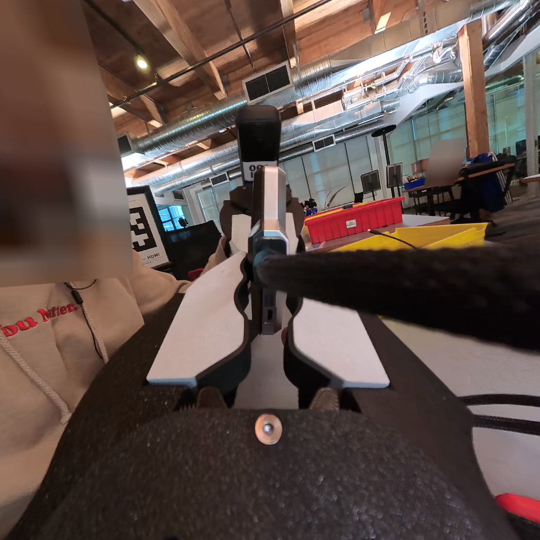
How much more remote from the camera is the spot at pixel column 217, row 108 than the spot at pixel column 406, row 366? It's 11.1 ft farther away.
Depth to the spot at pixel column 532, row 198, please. Somewhere near 13.7 ft.
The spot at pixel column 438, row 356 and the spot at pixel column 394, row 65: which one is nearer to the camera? That would be the spot at pixel column 438, row 356.
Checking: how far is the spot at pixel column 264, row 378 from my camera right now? 1.1 ft or so.
